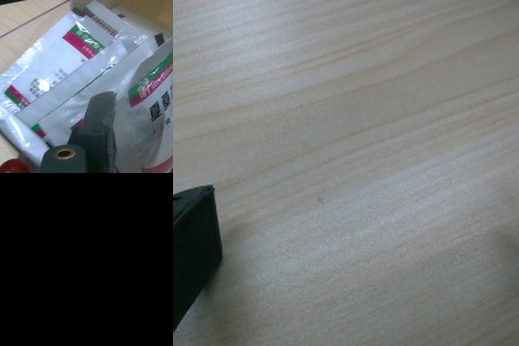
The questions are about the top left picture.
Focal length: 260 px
Question: which one is more distant the spot at pixel (39, 137) or the spot at pixel (164, 0)
Answer: The spot at pixel (164, 0)

Question: hey which is further back, the spot at pixel (35, 110) or the spot at pixel (1, 98)
Answer: The spot at pixel (1, 98)

Question: Give the depth of the spot at pixel (114, 46) relative to the camera.
Answer: 0.137 meters

Question: Find the depth of the spot at pixel (98, 38).
Answer: 0.165 meters

Question: How far from the camera would you say the spot at pixel (94, 26) is?
Answer: 0.169 meters

